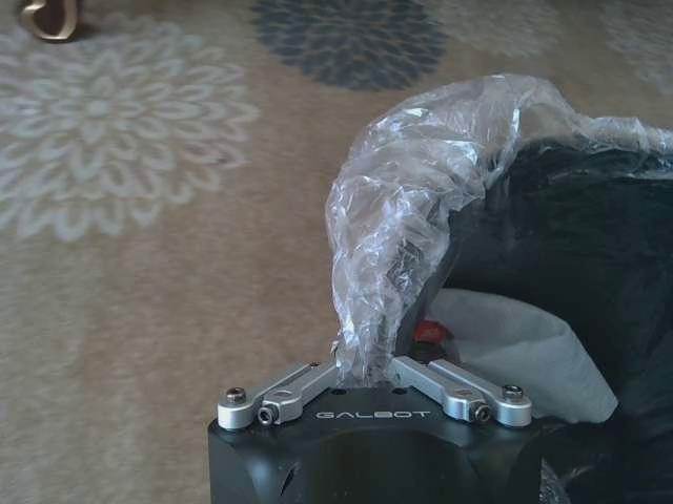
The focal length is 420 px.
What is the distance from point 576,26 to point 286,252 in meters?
0.88

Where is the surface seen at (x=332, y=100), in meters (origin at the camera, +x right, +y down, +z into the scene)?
(-0.009, -0.263, 0.686)

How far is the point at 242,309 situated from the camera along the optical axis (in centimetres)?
49.5

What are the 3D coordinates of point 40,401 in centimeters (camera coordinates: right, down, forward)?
(-29.9, 14.4, 41.3)

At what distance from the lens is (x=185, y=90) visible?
641mm

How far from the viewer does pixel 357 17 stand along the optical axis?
0.80m

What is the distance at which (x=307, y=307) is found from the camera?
51.0 centimetres

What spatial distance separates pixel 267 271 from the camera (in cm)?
52.4

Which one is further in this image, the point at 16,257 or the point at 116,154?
the point at 116,154

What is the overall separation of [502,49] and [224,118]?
584 mm

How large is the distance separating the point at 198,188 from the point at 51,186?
182mm

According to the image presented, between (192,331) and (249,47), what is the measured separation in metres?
0.51

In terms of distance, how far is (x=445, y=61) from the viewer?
0.79 metres

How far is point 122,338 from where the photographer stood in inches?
17.90

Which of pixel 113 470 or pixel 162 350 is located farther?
pixel 162 350

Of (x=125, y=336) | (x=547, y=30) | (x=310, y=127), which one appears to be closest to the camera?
(x=125, y=336)

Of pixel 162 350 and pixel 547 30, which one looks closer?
pixel 162 350

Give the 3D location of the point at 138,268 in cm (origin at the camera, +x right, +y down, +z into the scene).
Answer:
(-24.0, 1.2, 49.6)

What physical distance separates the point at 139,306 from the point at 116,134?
26.7 centimetres

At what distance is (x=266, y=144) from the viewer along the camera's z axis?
0.62 metres

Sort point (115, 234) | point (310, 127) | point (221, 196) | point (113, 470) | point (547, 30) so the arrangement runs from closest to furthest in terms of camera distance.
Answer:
point (113, 470) < point (115, 234) < point (221, 196) < point (310, 127) < point (547, 30)

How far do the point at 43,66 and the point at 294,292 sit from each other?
0.52m

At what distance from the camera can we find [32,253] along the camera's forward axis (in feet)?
1.58
